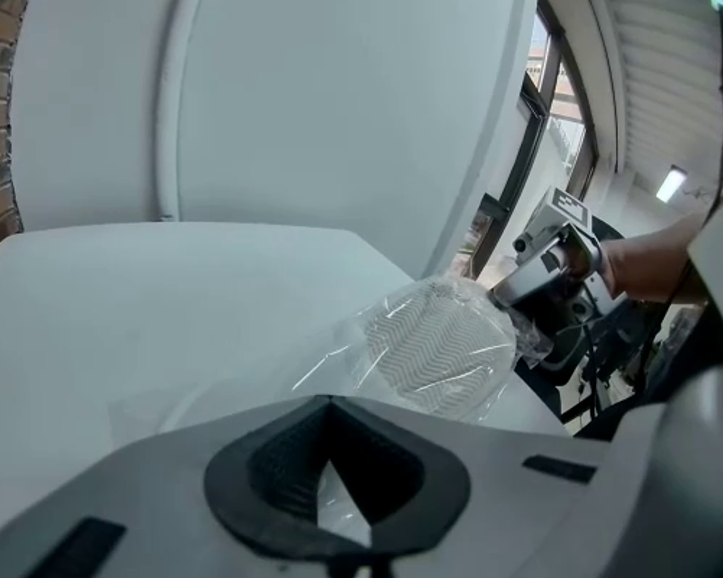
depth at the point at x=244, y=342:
16.9cm
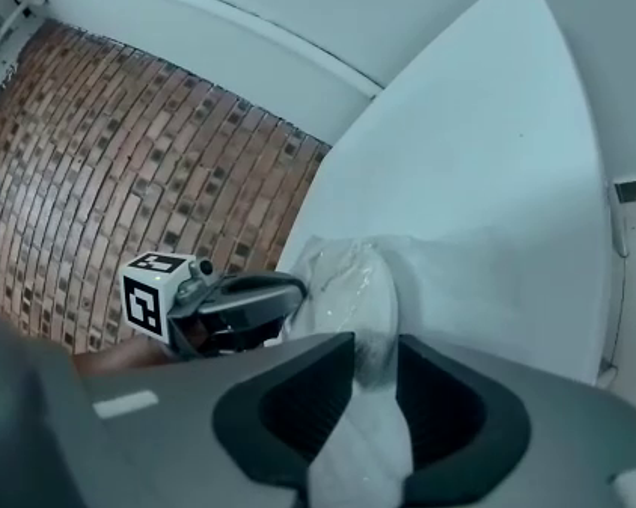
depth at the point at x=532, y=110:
6.9cm
